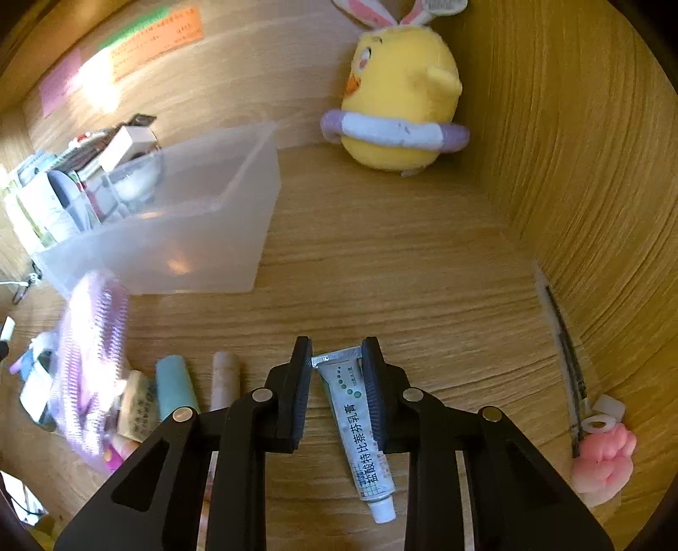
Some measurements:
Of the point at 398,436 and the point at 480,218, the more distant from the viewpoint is the point at 480,218.
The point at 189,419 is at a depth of 63 millimetres.
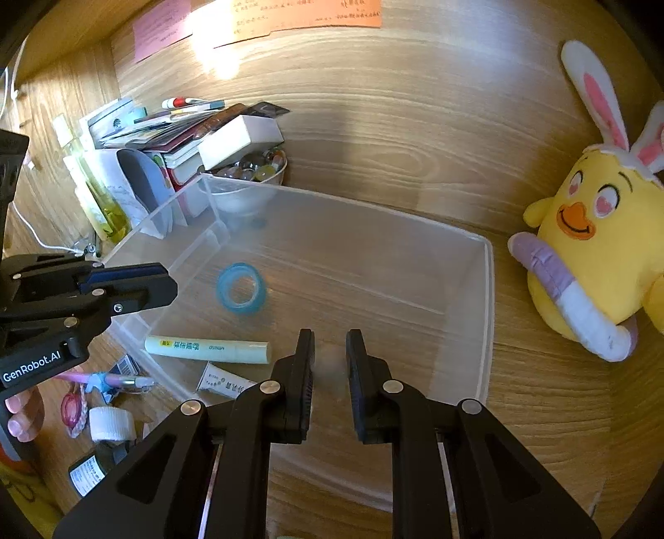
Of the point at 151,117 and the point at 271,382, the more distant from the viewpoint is the point at 151,117.
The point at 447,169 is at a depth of 242 millimetres.
